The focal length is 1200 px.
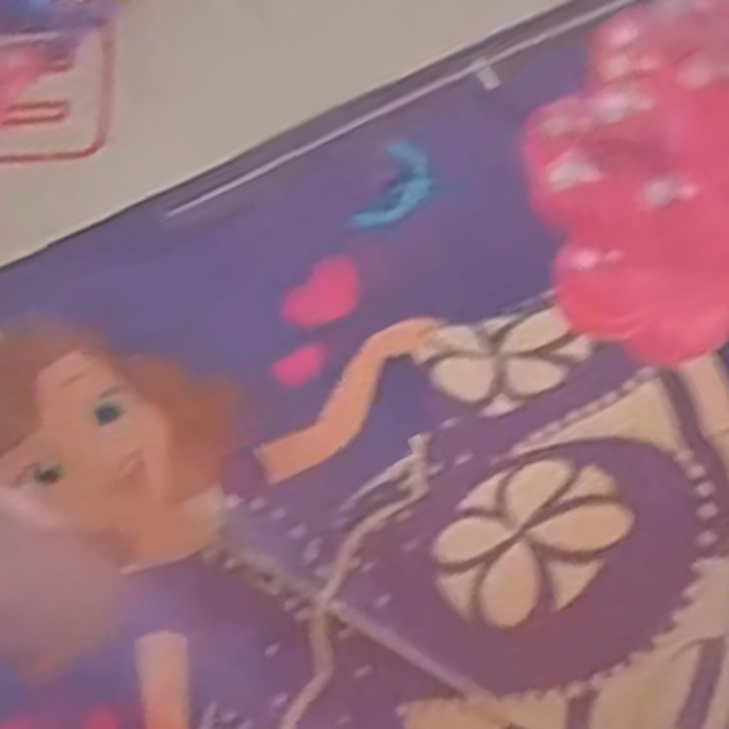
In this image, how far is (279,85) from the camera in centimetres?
62.4

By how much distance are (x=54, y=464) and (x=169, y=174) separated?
16.7 cm

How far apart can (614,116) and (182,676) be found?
0.34m

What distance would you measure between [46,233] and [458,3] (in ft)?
0.79

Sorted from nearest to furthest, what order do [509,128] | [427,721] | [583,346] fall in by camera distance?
[427,721] < [583,346] < [509,128]

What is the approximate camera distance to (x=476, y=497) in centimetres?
52.3

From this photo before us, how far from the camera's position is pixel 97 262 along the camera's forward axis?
1.974 ft

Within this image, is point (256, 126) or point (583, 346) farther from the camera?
point (256, 126)

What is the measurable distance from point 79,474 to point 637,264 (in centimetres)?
27.5

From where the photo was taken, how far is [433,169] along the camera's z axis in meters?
0.60

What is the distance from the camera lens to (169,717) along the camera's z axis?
498 millimetres

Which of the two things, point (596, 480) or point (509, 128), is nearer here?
point (596, 480)

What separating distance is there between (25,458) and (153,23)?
24.8 cm

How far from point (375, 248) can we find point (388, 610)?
183mm

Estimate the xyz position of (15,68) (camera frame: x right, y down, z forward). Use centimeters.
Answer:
(-18.4, -15.6, 64.2)

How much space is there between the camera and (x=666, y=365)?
0.54 m

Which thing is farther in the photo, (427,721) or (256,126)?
(256,126)

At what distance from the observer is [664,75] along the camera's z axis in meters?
0.61

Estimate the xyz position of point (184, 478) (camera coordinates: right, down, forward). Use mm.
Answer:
(-80, 51, 534)

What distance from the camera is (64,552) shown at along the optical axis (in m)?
0.52

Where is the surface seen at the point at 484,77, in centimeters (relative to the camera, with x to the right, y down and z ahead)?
(6.2, -14.6, 61.2)

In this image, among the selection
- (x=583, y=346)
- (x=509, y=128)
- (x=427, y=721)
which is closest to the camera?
(x=427, y=721)

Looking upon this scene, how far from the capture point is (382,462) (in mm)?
539
